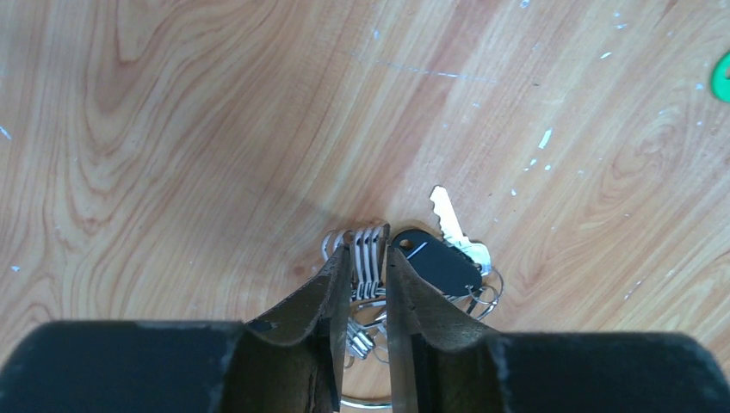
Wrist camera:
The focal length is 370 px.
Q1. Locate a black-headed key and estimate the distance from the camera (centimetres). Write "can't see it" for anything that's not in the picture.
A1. (439,262), 17.4 cm

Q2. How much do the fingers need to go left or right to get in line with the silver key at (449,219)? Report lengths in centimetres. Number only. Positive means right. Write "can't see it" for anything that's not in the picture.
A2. +3.7

